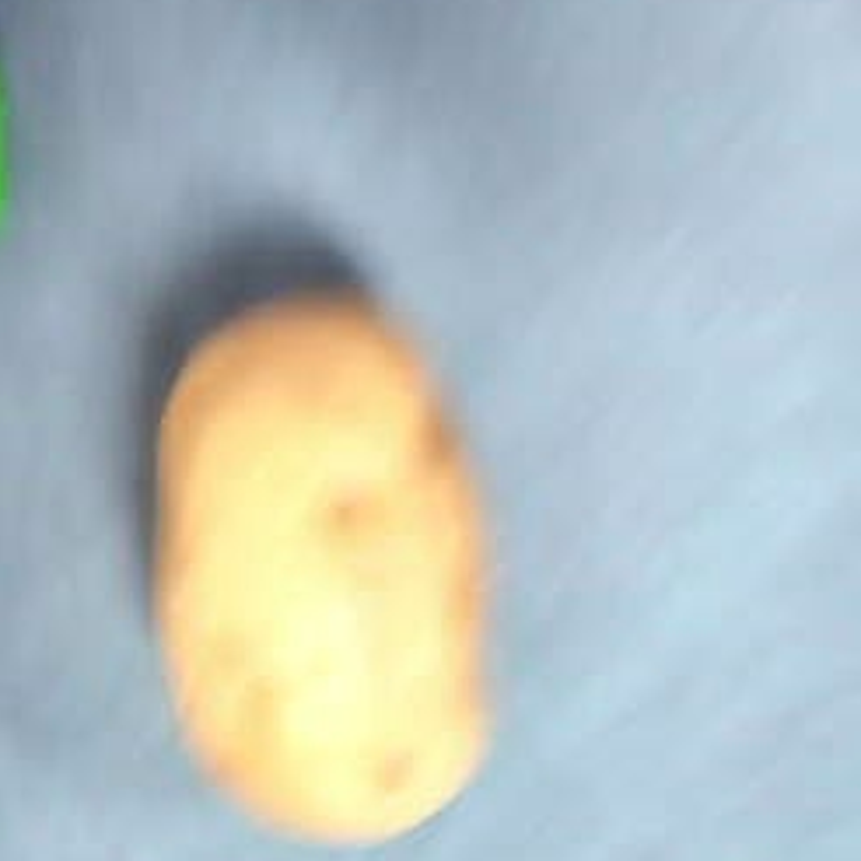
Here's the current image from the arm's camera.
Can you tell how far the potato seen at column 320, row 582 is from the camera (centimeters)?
25 cm

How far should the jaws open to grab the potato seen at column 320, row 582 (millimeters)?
54 mm

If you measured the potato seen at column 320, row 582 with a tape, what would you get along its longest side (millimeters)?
89 mm

